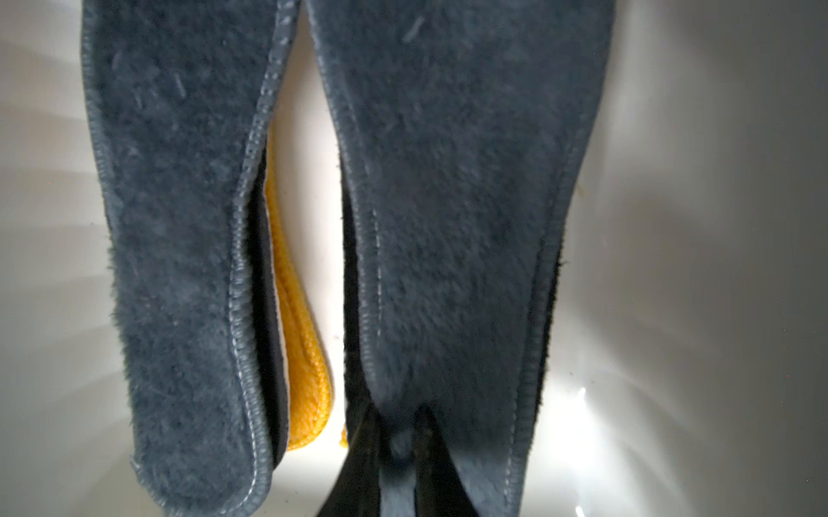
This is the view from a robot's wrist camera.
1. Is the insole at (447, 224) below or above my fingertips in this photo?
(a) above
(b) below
a
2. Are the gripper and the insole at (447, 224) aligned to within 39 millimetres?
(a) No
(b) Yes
a
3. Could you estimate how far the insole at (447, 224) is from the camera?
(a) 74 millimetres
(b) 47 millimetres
a
